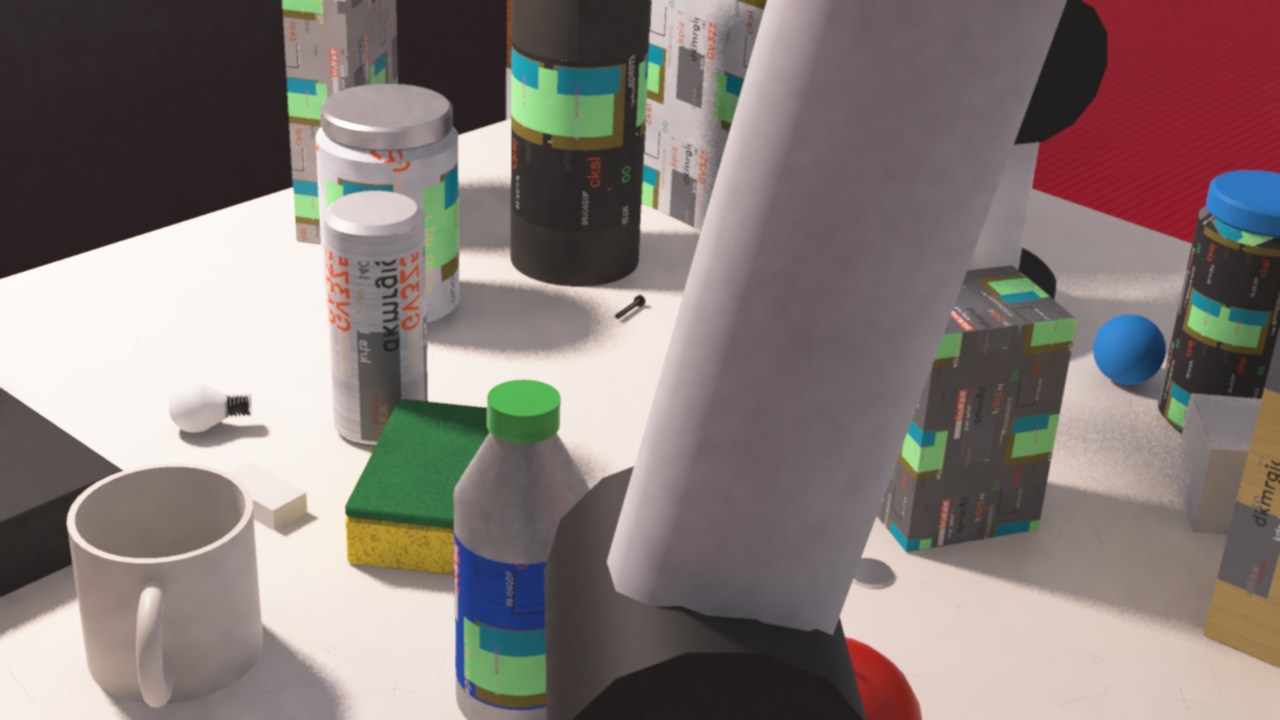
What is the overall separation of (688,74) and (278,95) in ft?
1.599

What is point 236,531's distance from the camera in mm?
743

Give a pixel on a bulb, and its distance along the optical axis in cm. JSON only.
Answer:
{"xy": [205, 406], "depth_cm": 94.2}

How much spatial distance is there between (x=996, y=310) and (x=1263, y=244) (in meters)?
0.181

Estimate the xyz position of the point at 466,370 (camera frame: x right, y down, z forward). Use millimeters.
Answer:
(-104, 6, 1032)

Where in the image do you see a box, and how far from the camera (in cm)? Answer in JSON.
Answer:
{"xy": [984, 417], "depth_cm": 85.7}

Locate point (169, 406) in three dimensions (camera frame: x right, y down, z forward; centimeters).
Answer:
(-25.9, 2.6, 94.5)

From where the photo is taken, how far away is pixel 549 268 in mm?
1134

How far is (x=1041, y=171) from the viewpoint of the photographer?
11.027 ft

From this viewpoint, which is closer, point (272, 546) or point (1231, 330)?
point (272, 546)

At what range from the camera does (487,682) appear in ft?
2.416

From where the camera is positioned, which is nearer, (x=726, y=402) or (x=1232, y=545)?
(x=726, y=402)

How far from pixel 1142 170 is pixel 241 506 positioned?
2.895 metres

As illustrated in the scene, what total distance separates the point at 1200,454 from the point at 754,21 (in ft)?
1.348

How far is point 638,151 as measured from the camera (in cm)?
111.9

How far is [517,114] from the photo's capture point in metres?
1.104

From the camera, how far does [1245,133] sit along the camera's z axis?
3598 mm

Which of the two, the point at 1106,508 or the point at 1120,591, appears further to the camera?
the point at 1106,508

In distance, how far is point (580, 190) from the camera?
1.104 m
